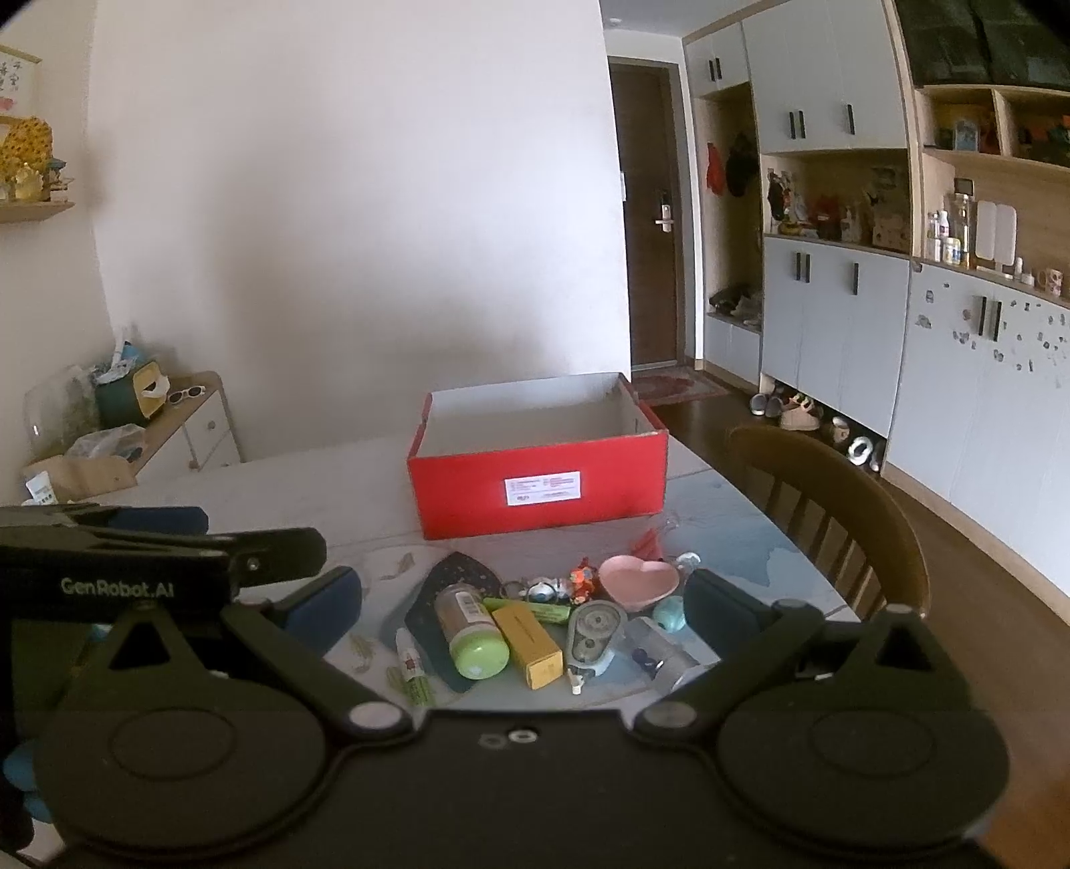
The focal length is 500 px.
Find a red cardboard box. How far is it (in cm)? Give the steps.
Pixel: (562, 450)
Endpoints: (408, 469), (667, 439)
Span in the image = sqrt((667 - 408)^2 + (469 - 439)^2) = 261 px
True span ≈ 26.3 cm
Distance = focal length * true span / span in the image = 500 * 26.3 / 261 = 50.4 cm
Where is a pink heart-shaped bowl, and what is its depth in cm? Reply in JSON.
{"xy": [636, 583], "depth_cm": 42.4}
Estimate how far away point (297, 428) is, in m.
1.358
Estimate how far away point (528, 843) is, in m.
0.040
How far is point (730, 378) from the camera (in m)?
2.804
